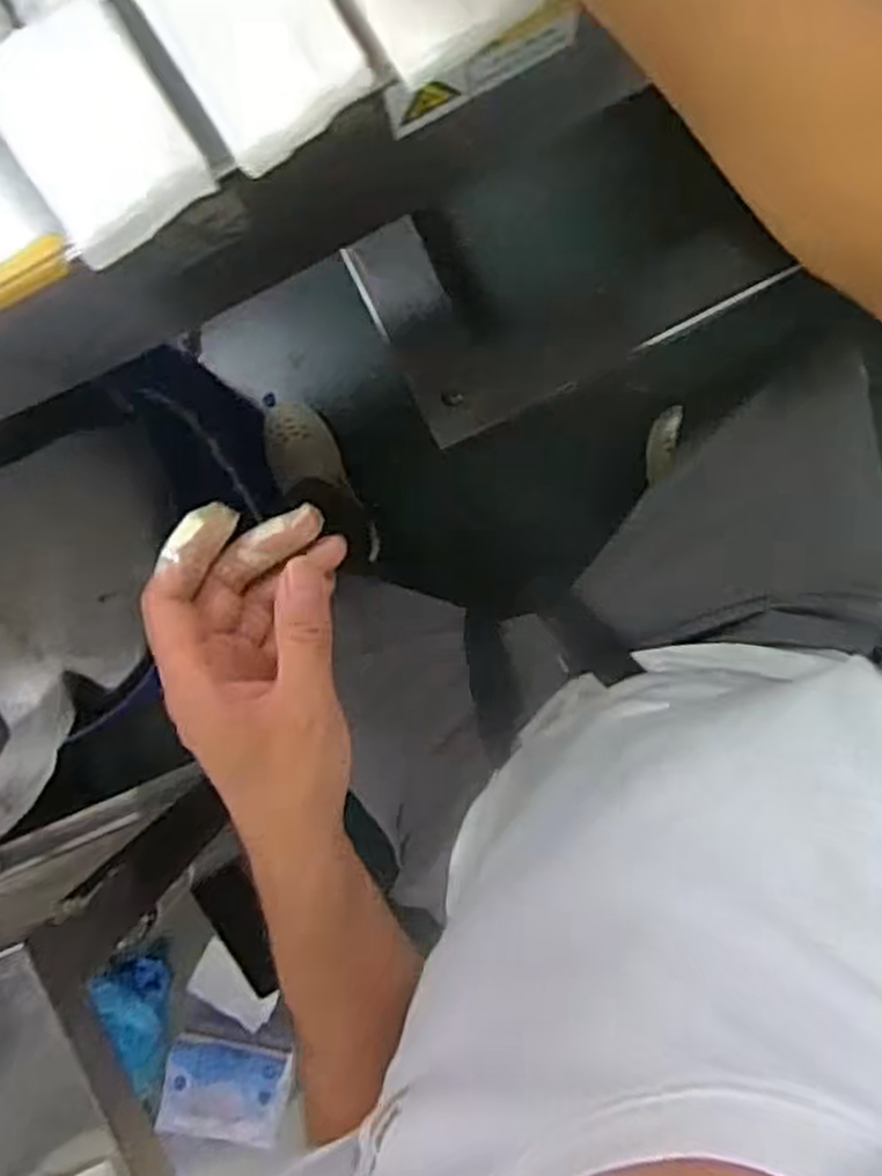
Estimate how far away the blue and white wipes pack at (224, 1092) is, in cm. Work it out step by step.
Endpoints: (163, 1083), (288, 1103)
Actual size ≈ 14.7 cm
Size in the image = √((288 − 163)² + (1103 − 1083)²) = 127 px
Focal length ≈ 850 px
Depth = focal length × actual size ÷ size in the image = 850 × 14.7 ÷ 127 = 98.4 cm
